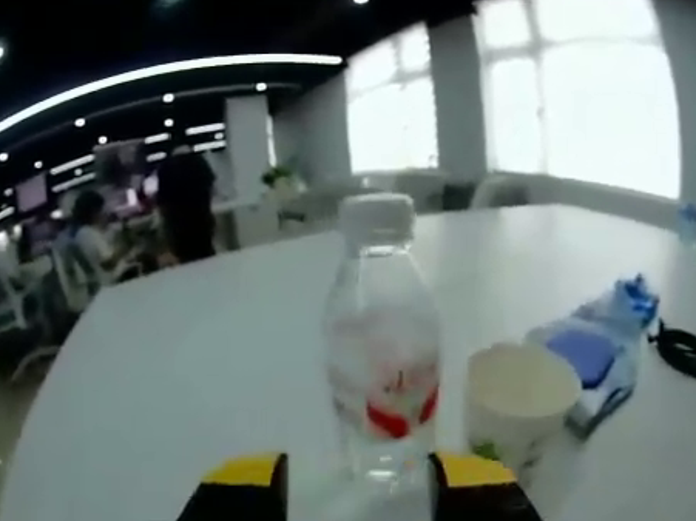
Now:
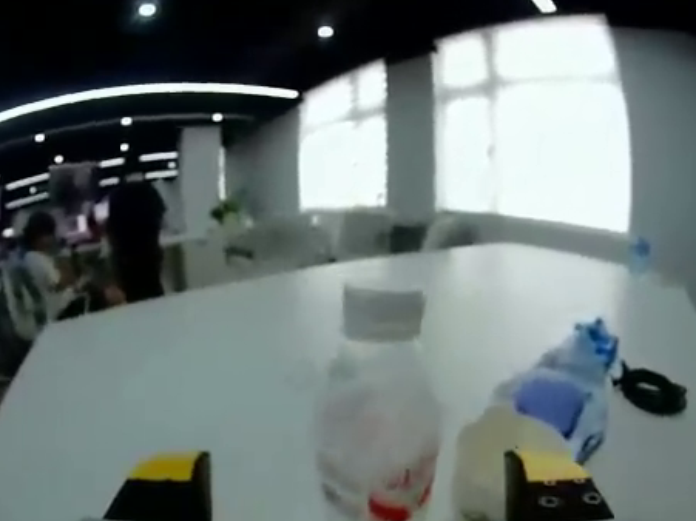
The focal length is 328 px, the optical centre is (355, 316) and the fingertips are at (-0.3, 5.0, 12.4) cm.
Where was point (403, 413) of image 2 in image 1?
[398, 317]
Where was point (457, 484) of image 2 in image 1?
[469, 413]
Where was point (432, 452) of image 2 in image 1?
[432, 362]
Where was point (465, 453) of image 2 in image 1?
[476, 382]
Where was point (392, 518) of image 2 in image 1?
[392, 429]
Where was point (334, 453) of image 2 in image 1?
[340, 363]
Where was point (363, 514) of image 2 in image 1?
[364, 421]
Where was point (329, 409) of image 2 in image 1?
[336, 319]
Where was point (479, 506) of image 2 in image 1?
[488, 434]
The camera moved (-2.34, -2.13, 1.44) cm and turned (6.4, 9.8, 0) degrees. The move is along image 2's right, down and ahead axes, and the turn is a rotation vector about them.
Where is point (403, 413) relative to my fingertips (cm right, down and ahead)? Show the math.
Match in image 1: (398, 317)
Lens distortion: small
Without the rotation = (398, 317) rotated by (-6.4, -9.8, 0) degrees = (342, 354)
Disparity in x = 342 - 403 = -61 px
Pixels from centre = 342 - 355 = -13 px
Depth = (focal length * move right - pixels from centre * move ahead) / disparity = (328 * (-2.34) - (-13) * 1.44) / (-61) = (-767.52 - (-18.72)) / (-61) = -748.8 / (-61) = 12.3 cm
Right of the camera: about 1.9 cm
Down from the camera: about 3.8 cm
Offset = (right, down, depth) - fingertips = (1.9, 3.8, 12.3) - (-0.3, 5.0, 12.4) = (2.2, -1.2, -0.1) cm
Between the fingers? maybe
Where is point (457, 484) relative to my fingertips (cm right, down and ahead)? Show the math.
Match in image 1: (469, 413)
Lens distortion: too large to triangulate
Depth: about 15.8 cm
Right of the camera: about 5.7 cm
Down from the camera: about 9.4 cm
Offset = (right, down, depth) - fingertips = (5.7, 9.4, 15.8) - (-0.3, 5.0, 12.4) = (6.0, 4.4, 3.4) cm
Between the fingers? no
